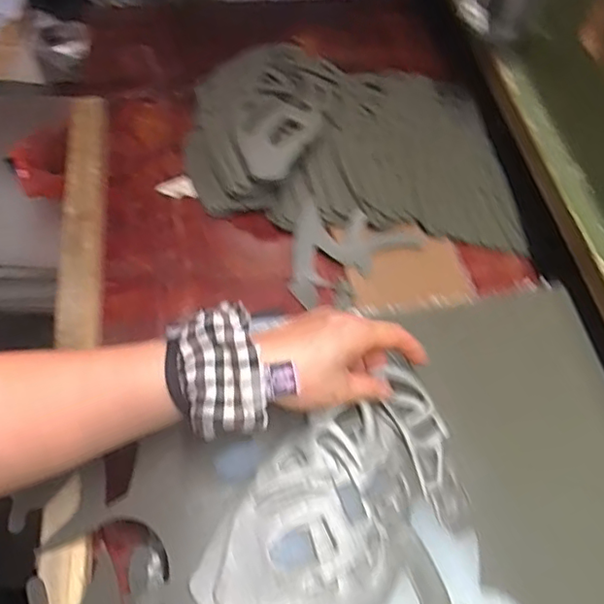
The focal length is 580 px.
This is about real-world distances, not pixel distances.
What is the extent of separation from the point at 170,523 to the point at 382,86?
0.52m

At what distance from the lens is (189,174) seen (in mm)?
632

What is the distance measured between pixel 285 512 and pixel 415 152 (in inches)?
15.73

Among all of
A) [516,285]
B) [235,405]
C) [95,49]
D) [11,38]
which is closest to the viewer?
[235,405]

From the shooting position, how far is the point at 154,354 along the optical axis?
37.0 cm

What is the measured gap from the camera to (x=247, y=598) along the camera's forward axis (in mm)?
375

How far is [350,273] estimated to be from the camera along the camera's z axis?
0.57 meters

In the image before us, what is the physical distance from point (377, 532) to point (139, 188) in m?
0.42

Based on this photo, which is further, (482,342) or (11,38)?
(11,38)

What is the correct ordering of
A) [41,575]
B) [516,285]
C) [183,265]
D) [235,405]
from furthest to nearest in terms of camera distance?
[183,265], [516,285], [41,575], [235,405]

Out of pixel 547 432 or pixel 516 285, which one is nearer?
pixel 547 432

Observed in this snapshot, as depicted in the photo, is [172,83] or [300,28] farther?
[300,28]

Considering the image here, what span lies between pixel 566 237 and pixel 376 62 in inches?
15.80

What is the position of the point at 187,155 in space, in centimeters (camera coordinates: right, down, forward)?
(-12.6, -16.2, 64.4)

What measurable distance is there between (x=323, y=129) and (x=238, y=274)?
180 mm

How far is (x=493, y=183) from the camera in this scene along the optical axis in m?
0.61

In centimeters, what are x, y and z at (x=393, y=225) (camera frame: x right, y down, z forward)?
(9.3, -7.7, 58.7)

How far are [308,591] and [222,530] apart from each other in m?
0.07

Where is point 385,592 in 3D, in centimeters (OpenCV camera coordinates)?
(5.5, 19.2, 38.4)

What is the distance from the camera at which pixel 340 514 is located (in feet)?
1.33

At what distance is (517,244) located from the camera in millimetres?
595

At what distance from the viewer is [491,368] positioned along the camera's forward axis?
1.543 ft

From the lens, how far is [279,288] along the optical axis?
0.55 meters
